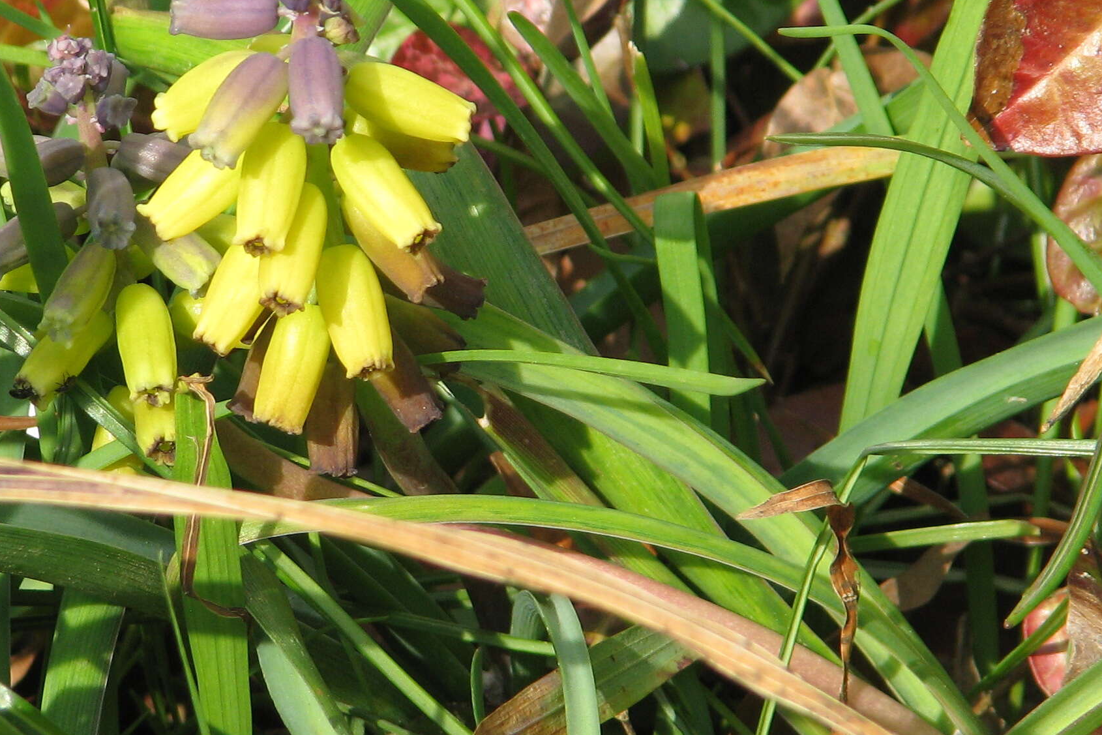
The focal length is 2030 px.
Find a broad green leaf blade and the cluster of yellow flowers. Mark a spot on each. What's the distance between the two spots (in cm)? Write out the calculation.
Broad green leaf blade: at (939, 182), depth ≈ 19.1 cm
Cluster of yellow flowers: at (243, 212), depth ≈ 16.4 cm
Gap across the image ≈ 6.5 cm
Depth gap = 19.1 − 16.4 = 2.7 cm
Total distance = √(gap across the image² + depth gap²) = √(6.5² + 2.7²) = 7.0 cm
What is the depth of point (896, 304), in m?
0.192
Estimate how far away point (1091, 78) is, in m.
0.179
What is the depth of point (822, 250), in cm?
23.7
